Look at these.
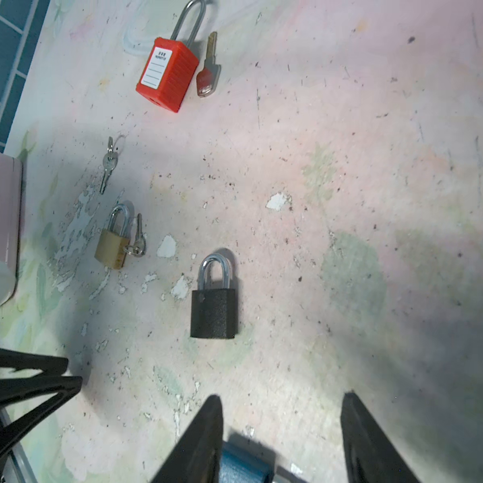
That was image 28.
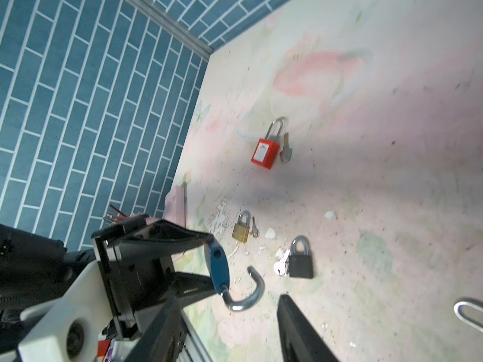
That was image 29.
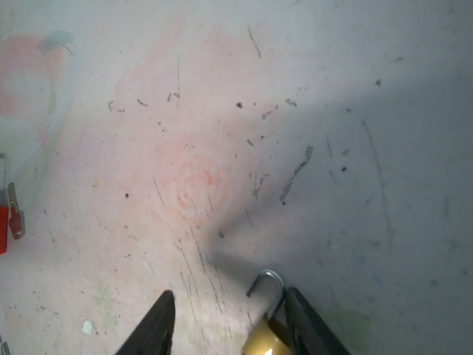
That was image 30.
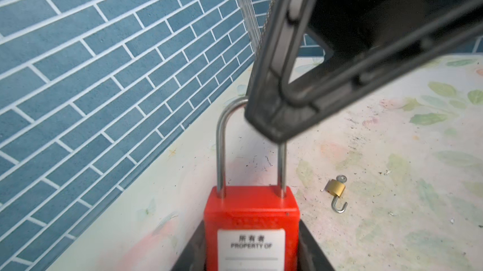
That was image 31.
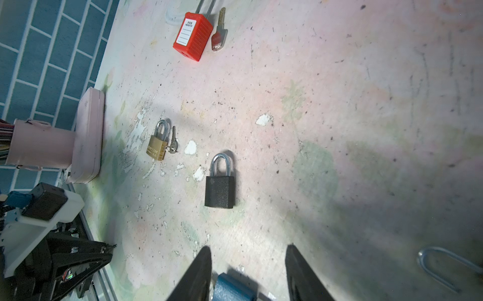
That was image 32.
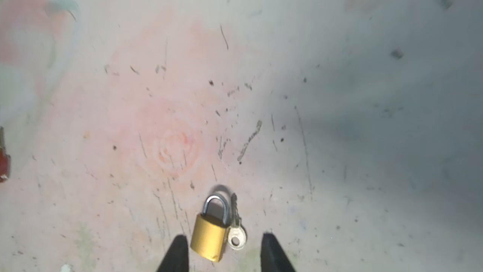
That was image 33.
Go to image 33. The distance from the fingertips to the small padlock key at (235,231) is 69 mm.
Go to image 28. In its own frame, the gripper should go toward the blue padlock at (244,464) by 16 mm left and 69 mm down.
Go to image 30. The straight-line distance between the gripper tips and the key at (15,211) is 230 mm.
